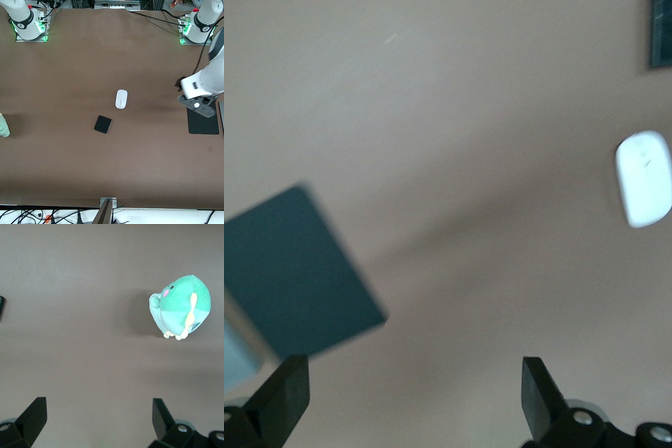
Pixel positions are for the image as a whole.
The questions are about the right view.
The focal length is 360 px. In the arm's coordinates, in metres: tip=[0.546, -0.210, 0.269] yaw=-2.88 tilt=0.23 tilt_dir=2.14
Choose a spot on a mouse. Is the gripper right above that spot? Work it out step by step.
Mouse: pixel (645, 177)
Going straight down, the gripper lands at: (413, 209)
Offset right in the picture ≈ 0.281 m
Offset up in the picture ≈ 0.032 m
Picture right, in the arm's axes = (cos(yaw), sin(yaw)) = (cos(-2.88), sin(-2.88)) = (-0.966, -0.259)
Picture up, in the arm's axes = (-sin(yaw), cos(yaw)) = (0.259, -0.966)
Move = offset right × picture right + offset up × picture up = 0.281 × (-0.966, -0.259) + 0.032 × (0.259, -0.966) = (-0.263, -0.104) m
New position = tip + move = (0.546, -0.210) + (-0.263, -0.104) = (0.283, -0.314) m
Distance to move = √((-0.263)² + (-0.104)²) = 0.283 m
Lined up (within 0.02 m)? 0.283 ≥ 0.02, so no
